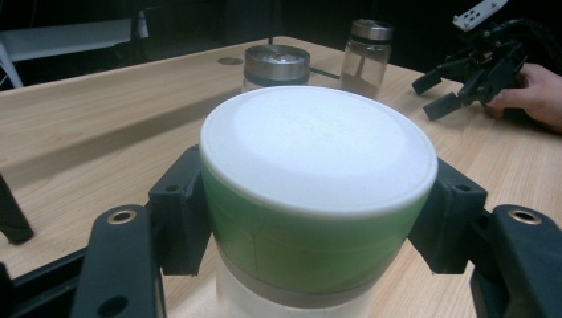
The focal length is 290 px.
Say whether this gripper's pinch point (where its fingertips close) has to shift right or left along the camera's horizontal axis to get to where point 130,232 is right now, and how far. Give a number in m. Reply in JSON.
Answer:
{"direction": "left", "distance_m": 0.044}

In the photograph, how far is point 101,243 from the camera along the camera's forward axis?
0.199ft

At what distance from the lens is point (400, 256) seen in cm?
21.1

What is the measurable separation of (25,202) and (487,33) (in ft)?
1.650

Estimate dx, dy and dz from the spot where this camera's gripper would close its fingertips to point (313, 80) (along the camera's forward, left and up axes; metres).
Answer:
(0.385, -0.048, 0.143)

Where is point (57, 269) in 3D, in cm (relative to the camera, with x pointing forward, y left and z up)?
(6.3, 4.9, -2.5)

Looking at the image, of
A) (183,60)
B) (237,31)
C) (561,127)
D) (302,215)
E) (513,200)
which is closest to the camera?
(302,215)

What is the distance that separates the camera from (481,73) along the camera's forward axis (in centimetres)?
36.5

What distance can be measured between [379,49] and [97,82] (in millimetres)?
385

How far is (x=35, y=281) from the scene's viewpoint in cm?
6.1

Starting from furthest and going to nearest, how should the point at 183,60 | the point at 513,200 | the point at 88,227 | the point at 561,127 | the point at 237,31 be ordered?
the point at 237,31 → the point at 183,60 → the point at 561,127 → the point at 513,200 → the point at 88,227

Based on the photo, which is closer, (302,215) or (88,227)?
(302,215)

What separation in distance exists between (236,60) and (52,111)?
314 mm

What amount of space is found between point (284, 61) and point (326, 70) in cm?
39.0

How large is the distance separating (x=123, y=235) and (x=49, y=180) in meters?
0.238

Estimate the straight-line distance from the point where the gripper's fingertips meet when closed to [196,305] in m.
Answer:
0.116

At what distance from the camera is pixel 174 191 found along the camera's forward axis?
0.240ft

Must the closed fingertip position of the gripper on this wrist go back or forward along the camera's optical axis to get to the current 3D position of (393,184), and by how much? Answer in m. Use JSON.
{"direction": "back", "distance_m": 0.046}

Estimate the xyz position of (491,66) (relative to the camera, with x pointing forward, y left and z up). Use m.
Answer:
(0.359, -0.267, 0.116)

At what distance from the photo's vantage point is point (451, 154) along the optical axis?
1.084 ft

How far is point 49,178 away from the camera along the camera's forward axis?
0.243m

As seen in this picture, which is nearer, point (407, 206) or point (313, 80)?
point (407, 206)

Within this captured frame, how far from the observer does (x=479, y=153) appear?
33.7 cm

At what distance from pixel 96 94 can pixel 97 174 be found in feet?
0.595

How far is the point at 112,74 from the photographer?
44.0 centimetres

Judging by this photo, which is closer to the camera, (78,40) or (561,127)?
(561,127)

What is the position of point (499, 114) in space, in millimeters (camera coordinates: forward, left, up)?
(414, -319, 64)
